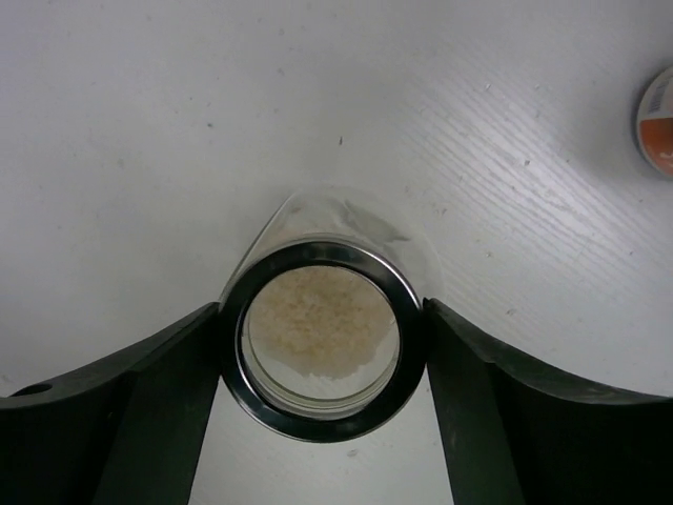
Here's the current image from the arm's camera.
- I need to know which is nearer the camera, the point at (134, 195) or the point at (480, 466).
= point at (480, 466)
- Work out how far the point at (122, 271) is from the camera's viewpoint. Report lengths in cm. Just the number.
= 24.3
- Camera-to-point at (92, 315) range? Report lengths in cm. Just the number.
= 24.7
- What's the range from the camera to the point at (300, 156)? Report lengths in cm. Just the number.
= 22.9
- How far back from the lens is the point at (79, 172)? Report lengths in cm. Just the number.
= 23.7
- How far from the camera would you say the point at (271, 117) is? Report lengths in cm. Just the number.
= 22.7
